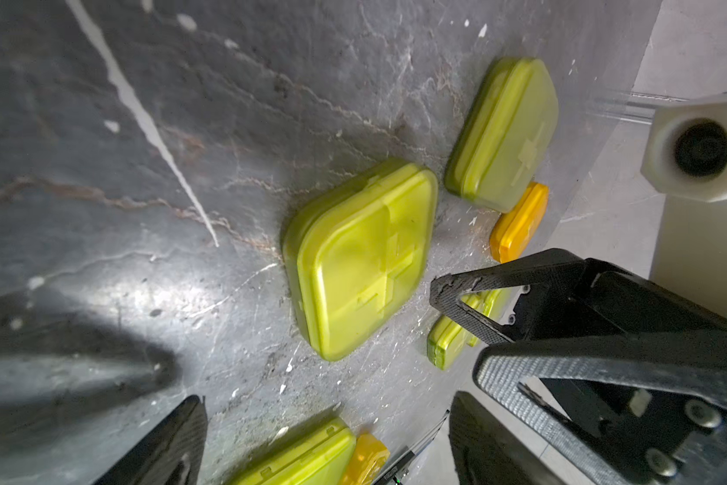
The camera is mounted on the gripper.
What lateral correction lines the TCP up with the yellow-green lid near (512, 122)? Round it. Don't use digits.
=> right nine centimetres
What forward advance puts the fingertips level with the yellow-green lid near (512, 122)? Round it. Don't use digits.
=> nine centimetres
